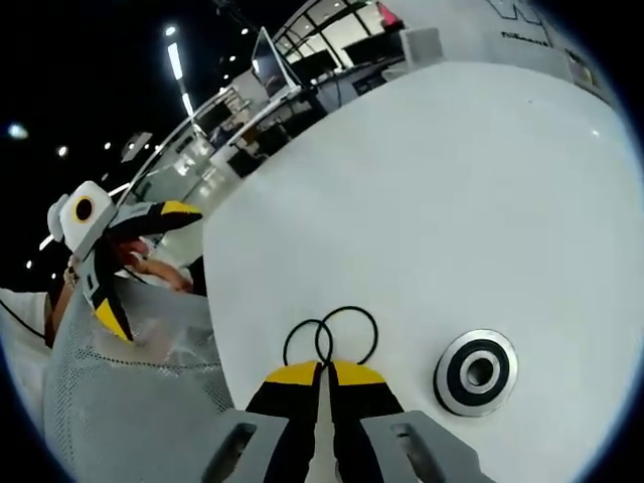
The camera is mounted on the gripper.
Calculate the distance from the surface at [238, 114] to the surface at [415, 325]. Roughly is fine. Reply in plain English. I get 462 cm.
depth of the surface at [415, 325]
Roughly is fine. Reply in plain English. Roughly 11 cm from the viewpoint.
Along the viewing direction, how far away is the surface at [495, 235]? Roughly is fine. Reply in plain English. Roughly 11 cm from the viewpoint.
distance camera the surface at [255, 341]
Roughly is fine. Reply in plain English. It's about 17 cm away.
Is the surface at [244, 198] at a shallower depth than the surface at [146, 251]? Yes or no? No.
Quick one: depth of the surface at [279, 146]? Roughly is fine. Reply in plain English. 326 cm, roughly.
